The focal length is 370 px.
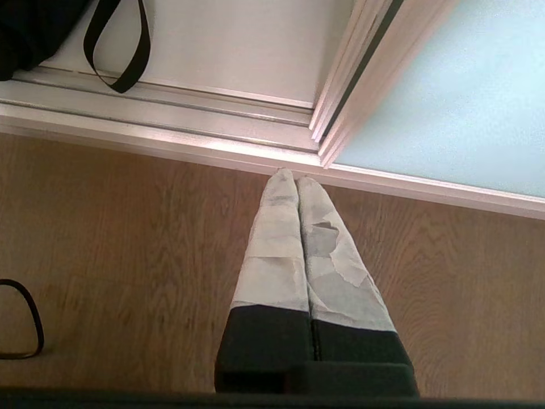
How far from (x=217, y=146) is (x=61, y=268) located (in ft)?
1.122

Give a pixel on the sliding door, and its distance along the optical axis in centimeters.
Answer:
[485,96], 31.4 centimeters

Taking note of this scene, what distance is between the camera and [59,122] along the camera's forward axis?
1.871 ft

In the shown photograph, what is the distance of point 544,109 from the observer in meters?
0.318

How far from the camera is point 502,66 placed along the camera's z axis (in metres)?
0.266

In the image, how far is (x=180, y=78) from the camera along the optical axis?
59.1 centimetres

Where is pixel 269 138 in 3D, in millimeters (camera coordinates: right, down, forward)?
(-6, -109, 596)

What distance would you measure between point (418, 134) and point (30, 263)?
63.9 cm

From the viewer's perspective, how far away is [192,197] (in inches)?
25.25

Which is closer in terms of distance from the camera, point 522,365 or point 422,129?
point 422,129

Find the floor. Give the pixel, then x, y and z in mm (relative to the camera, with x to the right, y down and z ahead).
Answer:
(66, 226), at (-362, 39, 615)

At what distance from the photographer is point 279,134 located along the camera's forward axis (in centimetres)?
59.9

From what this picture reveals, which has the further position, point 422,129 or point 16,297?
point 16,297

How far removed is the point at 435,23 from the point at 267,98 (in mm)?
396

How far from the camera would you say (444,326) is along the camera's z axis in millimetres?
648

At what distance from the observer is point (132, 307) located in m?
0.605

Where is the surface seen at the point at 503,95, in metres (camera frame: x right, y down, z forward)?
(0.193, -0.091, 0.305)

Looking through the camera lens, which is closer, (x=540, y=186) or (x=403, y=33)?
(x=403, y=33)

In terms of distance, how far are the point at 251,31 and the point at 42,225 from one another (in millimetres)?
492
